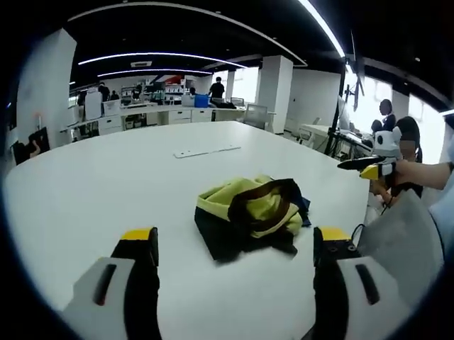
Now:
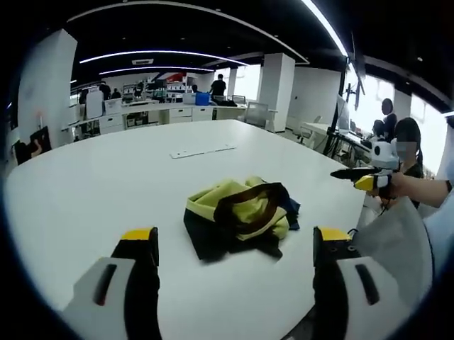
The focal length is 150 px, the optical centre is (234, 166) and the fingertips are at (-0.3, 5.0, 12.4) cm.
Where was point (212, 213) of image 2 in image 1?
[226, 211]
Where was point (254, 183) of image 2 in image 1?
[264, 180]
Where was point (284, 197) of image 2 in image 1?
[296, 193]
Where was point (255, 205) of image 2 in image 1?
[269, 201]
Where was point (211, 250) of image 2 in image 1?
[226, 249]
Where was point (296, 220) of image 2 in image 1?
[307, 217]
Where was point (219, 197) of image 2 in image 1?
[233, 194]
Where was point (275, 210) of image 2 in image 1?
[288, 207]
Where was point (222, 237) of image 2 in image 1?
[237, 235]
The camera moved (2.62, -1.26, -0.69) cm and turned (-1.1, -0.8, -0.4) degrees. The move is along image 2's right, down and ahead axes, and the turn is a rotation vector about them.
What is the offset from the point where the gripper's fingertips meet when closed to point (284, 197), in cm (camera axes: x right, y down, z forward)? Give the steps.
Same point in image 1: (296, 193)
Lens distortion: too large to triangulate
Estimated depth: about 28.5 cm
Right of the camera: about 10.2 cm
Down from the camera: about 6.2 cm
From the fingertips = (right, down, depth) - fingertips = (10.2, 6.2, 28.5) - (-0.3, 5.0, 12.4) = (10.5, 1.2, 16.1) cm
If I closed now, would that point be between the fingertips? no
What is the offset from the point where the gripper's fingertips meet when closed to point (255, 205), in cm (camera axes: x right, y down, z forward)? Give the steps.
Same point in image 1: (269, 201)
Lens distortion: small
Without the rotation = (269, 201) rotated by (1.1, 0.8, 0.4) degrees = (271, 198)
Disparity in x = 271 - 255 = 16 px
Pixels from centre = 271 - 234 = 37 px
Depth = (focal length * move right - pixels from centre * move ahead) / disparity = (150 * 2.62 - 37 * (-0.69)) / 16 = (393 - (-25.53)) / 16 = 418.53 / 16 = 26.2 cm
Right of the camera: about 3.9 cm
Down from the camera: about 7.0 cm
From the fingertips = (right, down, depth) - fingertips = (3.9, 7.0, 26.2) - (-0.3, 5.0, 12.4) = (4.2, 2.0, 13.8) cm
If I closed now, would that point be between the fingertips? no
